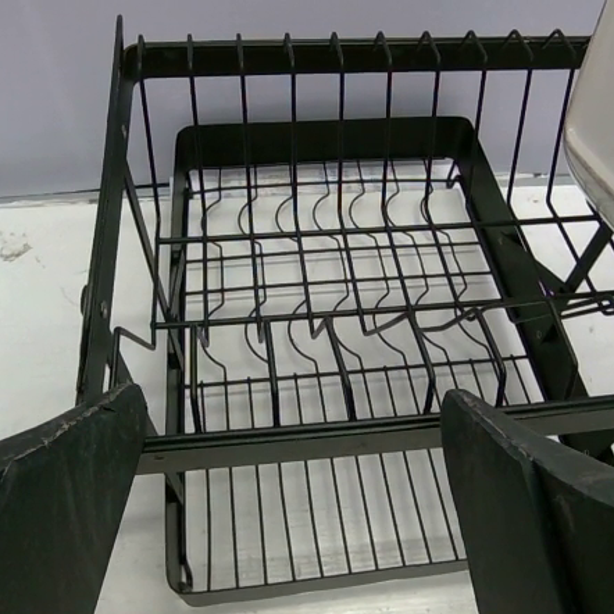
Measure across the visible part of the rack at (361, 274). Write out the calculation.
True size ~ 31.1 cm
Opposite edges: (415, 574), (429, 35)
Size in the image = sqrt((429 - 415)**2 + (574 - 35)**2) = 539 px
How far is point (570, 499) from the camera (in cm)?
7.5
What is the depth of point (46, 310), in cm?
45.4
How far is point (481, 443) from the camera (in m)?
0.113
